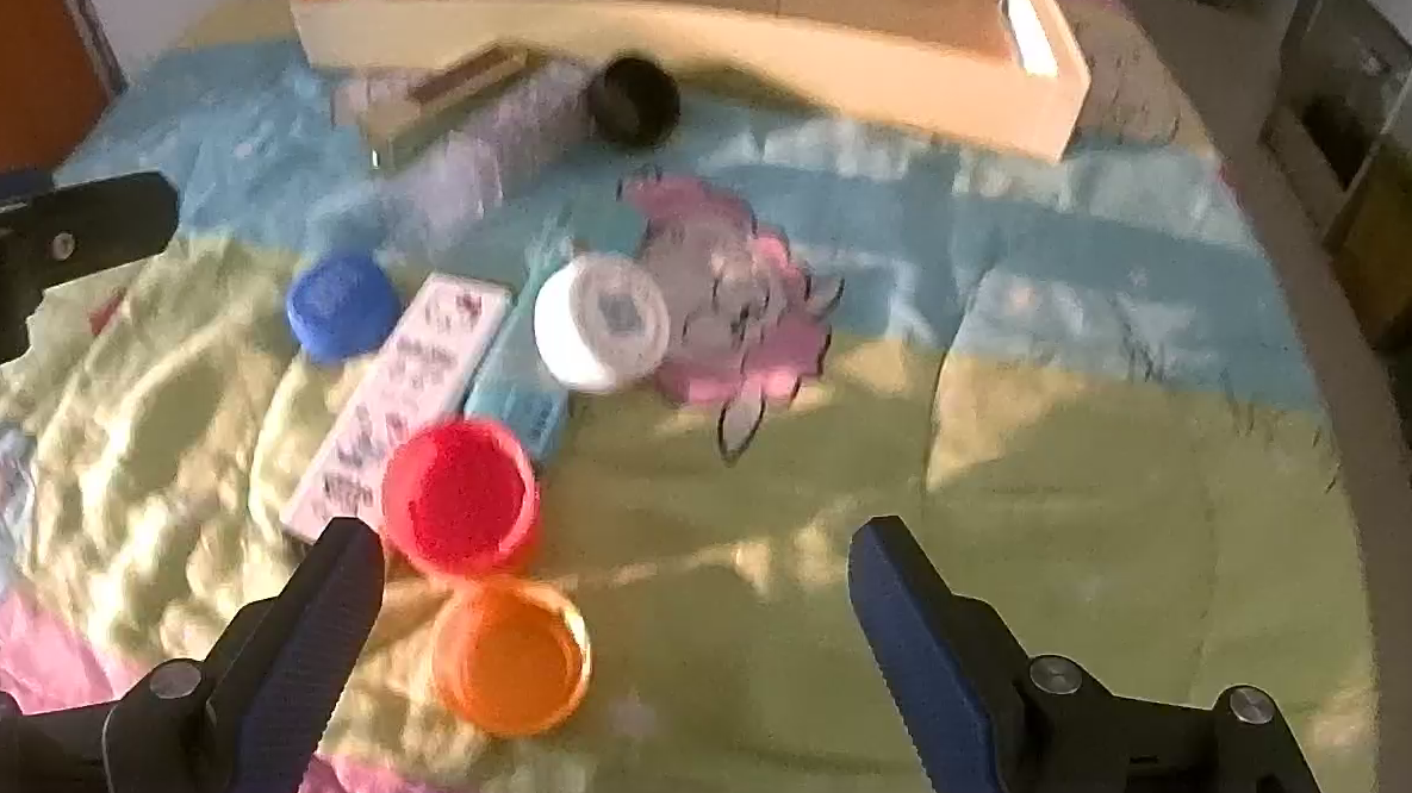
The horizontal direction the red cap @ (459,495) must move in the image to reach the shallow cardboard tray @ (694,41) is right.
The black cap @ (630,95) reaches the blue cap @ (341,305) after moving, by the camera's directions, 2.9 inches left, 2.6 inches down and 1.6 inches back.
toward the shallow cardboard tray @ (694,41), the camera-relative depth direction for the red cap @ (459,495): farther
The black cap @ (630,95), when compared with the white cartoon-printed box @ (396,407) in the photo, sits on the right.
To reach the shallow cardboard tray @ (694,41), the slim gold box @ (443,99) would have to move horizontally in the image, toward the right.
